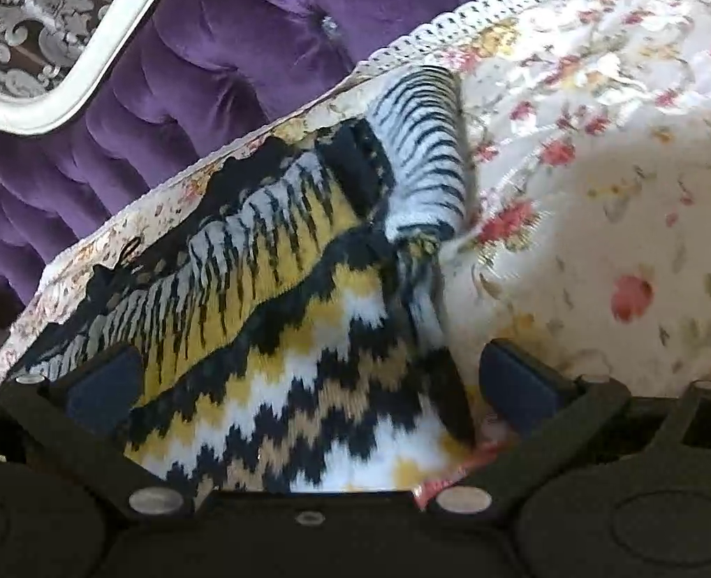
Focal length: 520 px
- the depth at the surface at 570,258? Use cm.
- 14.7cm
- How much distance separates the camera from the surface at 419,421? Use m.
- 0.134m
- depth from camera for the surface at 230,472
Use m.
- 0.170m
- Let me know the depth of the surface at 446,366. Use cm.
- 14.7cm
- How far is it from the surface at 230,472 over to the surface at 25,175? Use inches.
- 23.4in
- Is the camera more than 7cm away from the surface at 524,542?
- Nope
